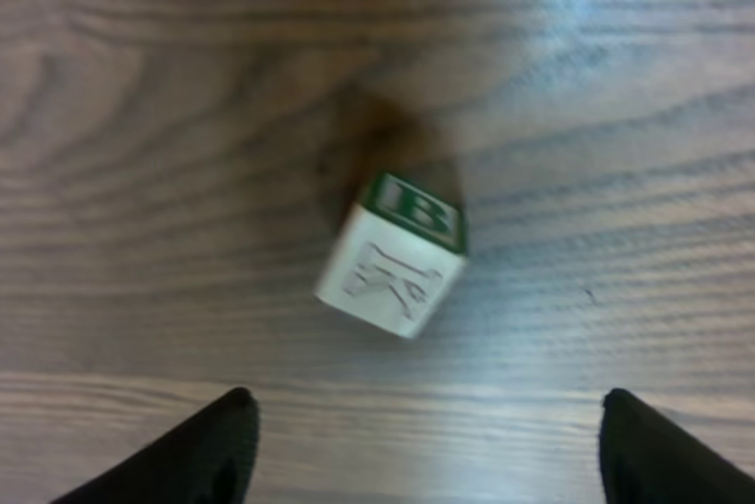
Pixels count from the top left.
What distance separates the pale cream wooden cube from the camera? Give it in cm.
11.2 cm.

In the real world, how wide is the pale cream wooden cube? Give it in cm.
3.0 cm.

